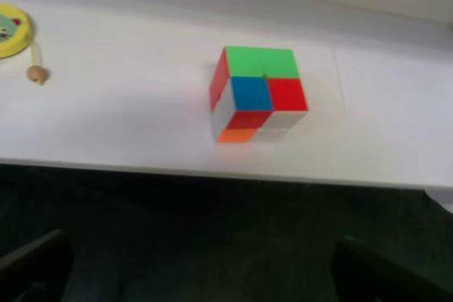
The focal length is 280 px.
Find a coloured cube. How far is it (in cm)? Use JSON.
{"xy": [257, 99], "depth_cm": 16.7}
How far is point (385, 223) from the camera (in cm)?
30.7
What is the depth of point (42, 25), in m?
0.218
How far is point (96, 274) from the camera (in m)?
0.240
